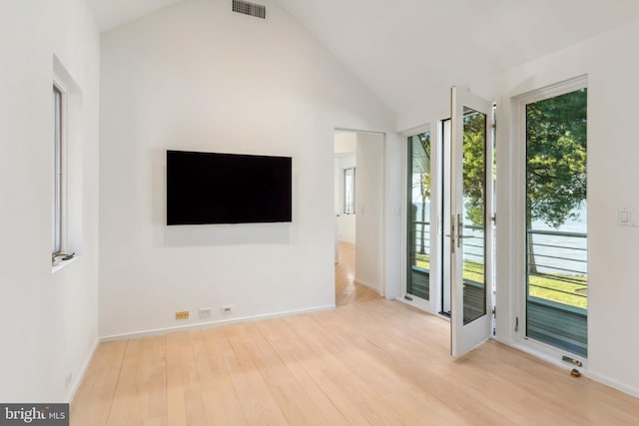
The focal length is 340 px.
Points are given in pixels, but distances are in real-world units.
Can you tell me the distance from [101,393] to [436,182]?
3757 mm

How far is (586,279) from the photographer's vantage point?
2.72m

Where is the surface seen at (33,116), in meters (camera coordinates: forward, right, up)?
(1.63, -1.36, 0.46)

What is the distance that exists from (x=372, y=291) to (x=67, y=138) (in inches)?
159

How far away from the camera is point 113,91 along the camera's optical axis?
10.7 feet

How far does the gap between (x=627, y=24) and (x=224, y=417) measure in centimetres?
371

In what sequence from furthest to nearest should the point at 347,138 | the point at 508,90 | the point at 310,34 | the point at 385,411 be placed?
the point at 347,138
the point at 310,34
the point at 508,90
the point at 385,411

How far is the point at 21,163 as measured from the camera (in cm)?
152

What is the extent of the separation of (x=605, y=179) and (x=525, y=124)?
88cm

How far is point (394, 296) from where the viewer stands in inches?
187

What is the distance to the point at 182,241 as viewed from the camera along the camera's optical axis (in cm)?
355

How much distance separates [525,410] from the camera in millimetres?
2188

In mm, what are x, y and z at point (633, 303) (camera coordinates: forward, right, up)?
(2352, 2150, -622)

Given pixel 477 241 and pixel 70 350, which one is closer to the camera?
pixel 70 350

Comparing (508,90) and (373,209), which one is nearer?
(508,90)

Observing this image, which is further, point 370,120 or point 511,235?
point 370,120

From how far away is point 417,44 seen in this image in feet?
11.4

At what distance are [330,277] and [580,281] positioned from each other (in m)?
2.50

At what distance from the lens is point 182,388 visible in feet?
8.06

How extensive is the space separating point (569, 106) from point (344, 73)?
2473mm

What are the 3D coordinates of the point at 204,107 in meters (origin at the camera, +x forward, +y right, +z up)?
(3.62, -1.22, 1.12)

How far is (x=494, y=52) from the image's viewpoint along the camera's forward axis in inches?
122

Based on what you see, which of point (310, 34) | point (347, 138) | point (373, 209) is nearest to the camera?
point (310, 34)
